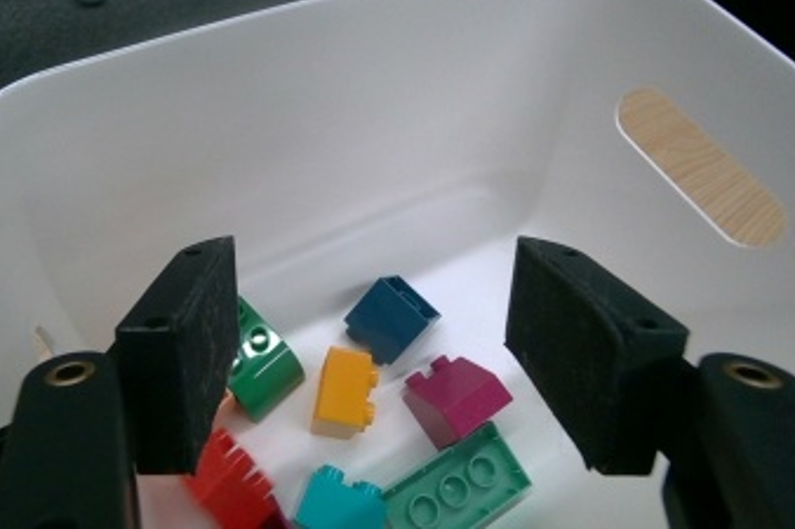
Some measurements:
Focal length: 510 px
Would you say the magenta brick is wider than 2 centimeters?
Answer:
yes
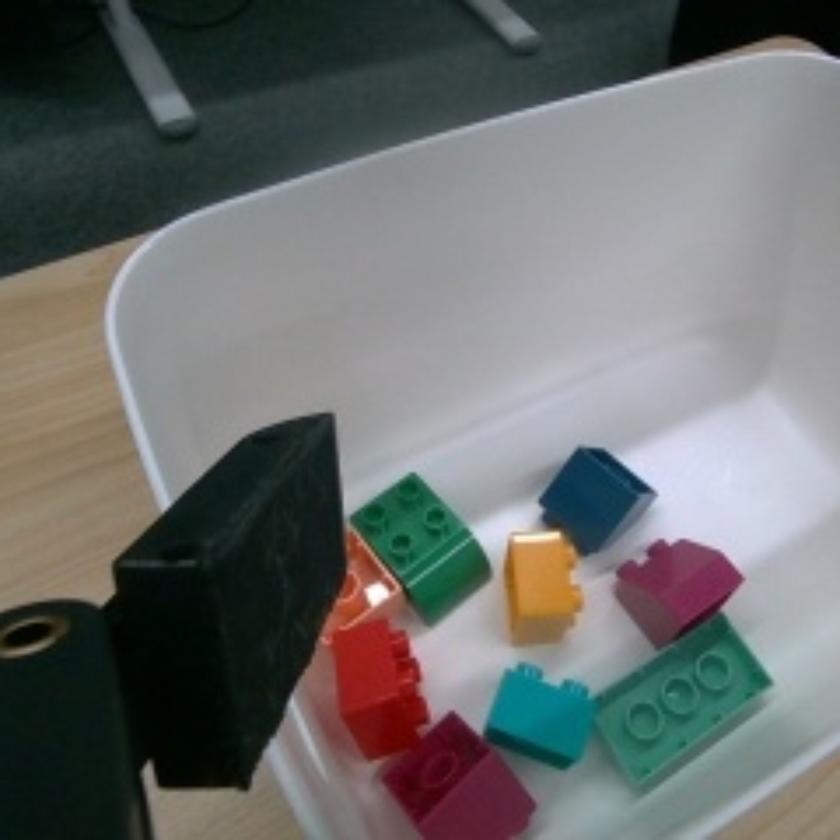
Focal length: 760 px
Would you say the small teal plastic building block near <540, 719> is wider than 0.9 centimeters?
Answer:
yes
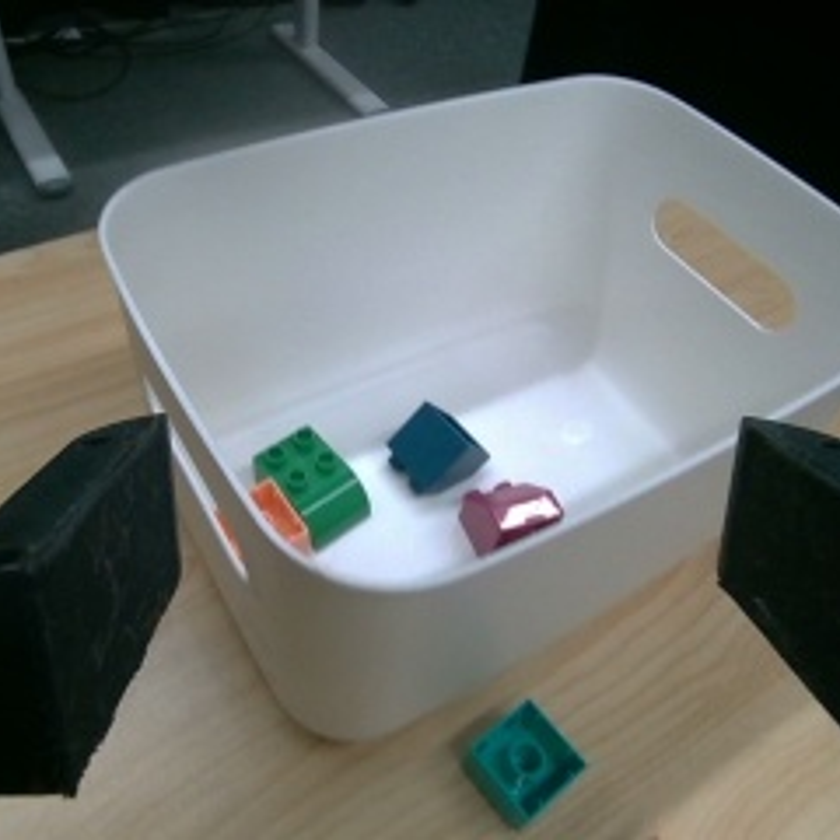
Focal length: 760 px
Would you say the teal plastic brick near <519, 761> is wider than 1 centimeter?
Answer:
yes
